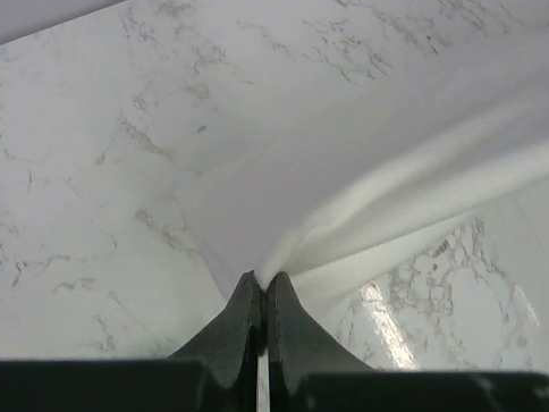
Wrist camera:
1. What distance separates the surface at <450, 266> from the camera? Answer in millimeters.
490 mm
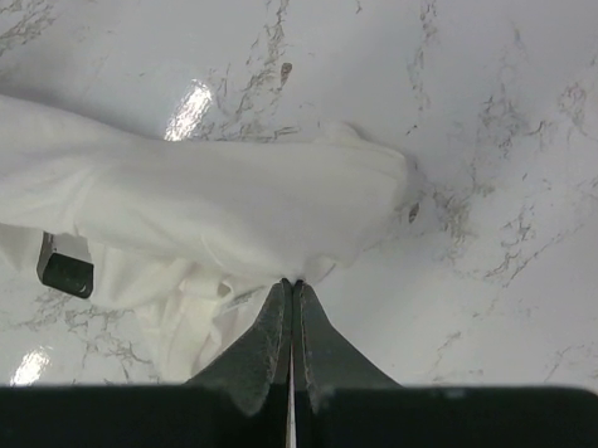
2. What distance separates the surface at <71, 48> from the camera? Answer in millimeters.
351 mm
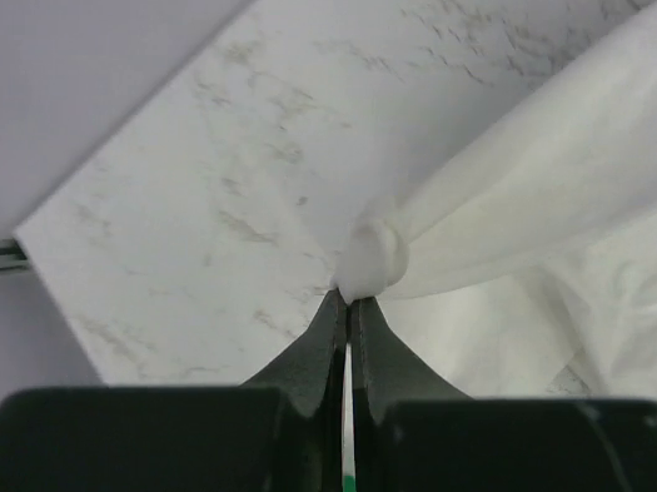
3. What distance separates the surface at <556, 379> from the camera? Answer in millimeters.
368 mm
